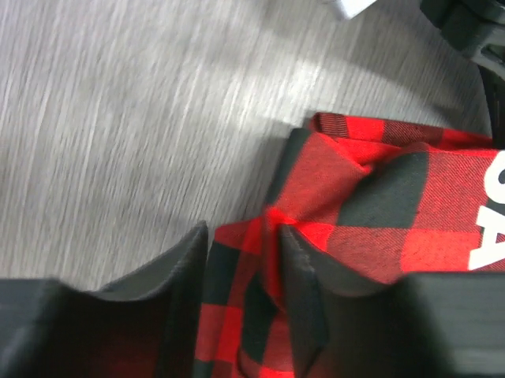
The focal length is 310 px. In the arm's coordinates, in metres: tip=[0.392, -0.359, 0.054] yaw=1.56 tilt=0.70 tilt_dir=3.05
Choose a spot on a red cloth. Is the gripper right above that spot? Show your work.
Red cloth: pixel (388, 196)
Going straight down, the gripper lands at: (244, 218)
Gap right in the picture ≈ 0.067 m
Gap up in the picture ≈ 0.017 m
Picture right, in the arm's axes = (cos(yaw), sin(yaw)) = (cos(1.56), sin(1.56)) = (0.011, 1.000)
Picture up, in the arm's axes = (-sin(yaw), cos(yaw)) = (-1.000, 0.011)
Move = gap right × picture right + gap up × picture up = 0.067 × (0.011, 1.000) + 0.017 × (-1.000, 0.011) = (-0.016, 0.067) m
Target = tip + move = (0.392, -0.359) + (-0.016, 0.067) = (0.376, -0.292) m
Length of the move = √((-0.016)² + 0.067²) = 0.069 m
Lined up (within 0.02 m)? 0.069 ≥ 0.02, so no
